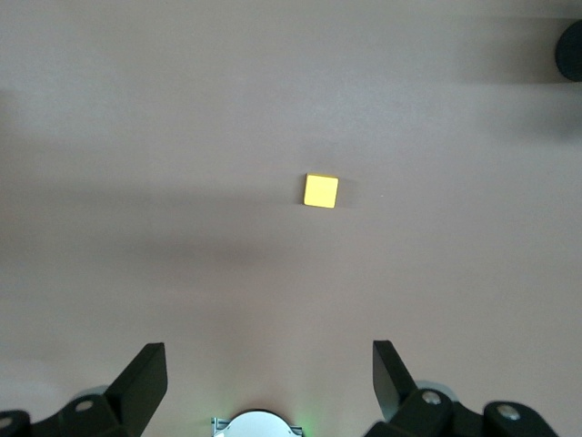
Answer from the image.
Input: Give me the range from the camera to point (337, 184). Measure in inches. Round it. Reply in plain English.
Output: The distance between the camera and point (337, 184) comes out to 24 inches.
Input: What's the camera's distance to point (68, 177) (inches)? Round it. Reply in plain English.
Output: In this image, the depth of point (68, 177) is roughly 24 inches.
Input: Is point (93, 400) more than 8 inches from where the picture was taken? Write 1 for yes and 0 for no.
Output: 0
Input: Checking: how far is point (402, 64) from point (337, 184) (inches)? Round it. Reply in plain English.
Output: Point (402, 64) and point (337, 184) are 9 inches apart.
